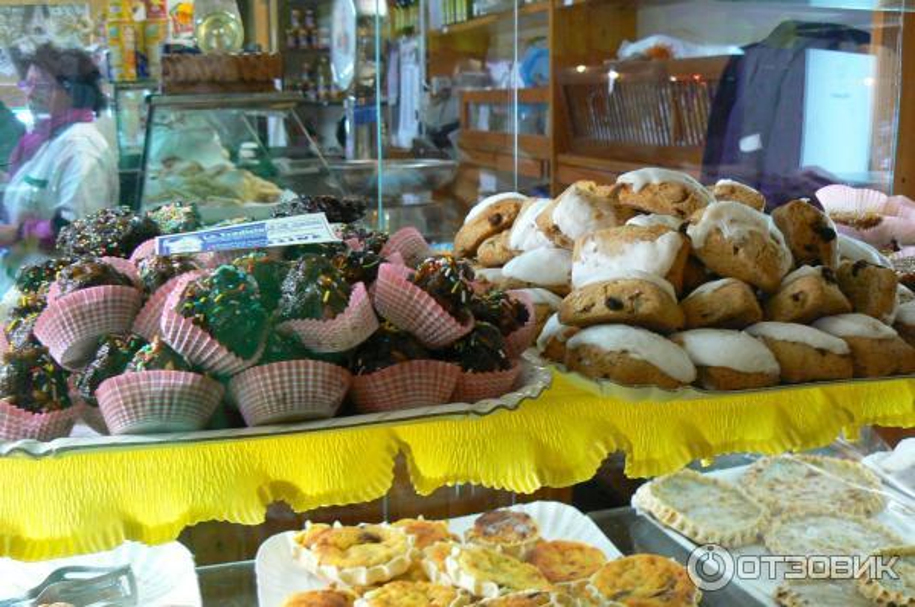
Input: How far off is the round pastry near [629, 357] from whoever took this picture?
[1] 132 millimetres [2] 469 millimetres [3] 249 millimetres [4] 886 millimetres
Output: 4
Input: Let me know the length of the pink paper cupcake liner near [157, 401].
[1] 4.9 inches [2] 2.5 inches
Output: 2
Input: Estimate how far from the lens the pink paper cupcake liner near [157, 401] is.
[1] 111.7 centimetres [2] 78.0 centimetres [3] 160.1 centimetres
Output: 2
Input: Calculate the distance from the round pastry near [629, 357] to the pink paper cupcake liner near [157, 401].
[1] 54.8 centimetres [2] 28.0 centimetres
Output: 2
